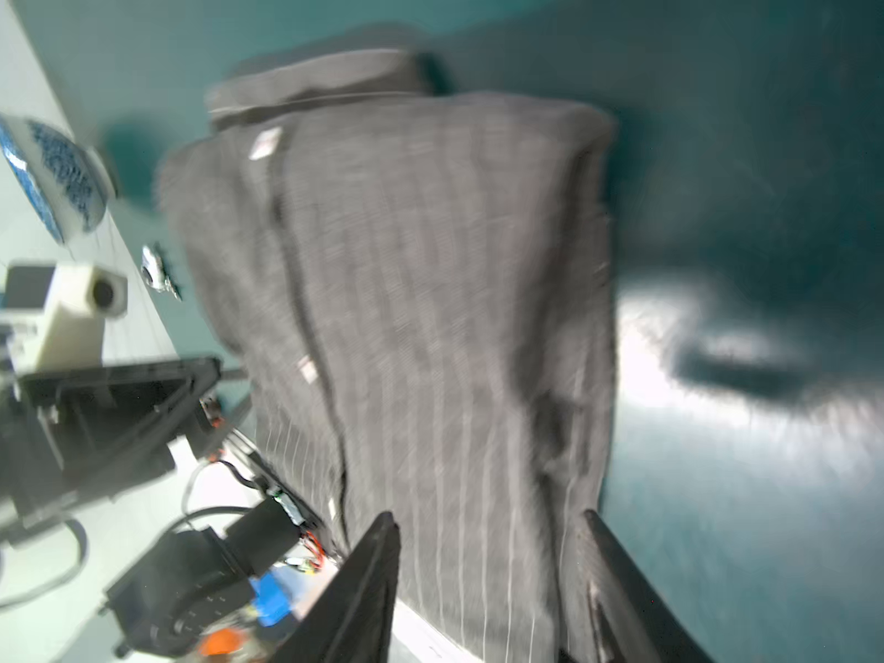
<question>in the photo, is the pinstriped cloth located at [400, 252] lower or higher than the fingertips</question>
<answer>Higher.</answer>
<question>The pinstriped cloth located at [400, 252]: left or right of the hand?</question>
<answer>Left.</answer>
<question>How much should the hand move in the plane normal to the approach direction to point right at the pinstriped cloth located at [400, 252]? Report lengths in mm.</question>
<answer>Left 21 millimetres, then up 54 millimetres.</answer>
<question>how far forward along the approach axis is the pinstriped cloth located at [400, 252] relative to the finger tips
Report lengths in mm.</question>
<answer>Approximately 51 millimetres.</answer>
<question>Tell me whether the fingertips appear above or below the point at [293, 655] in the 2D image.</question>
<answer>Above.</answer>
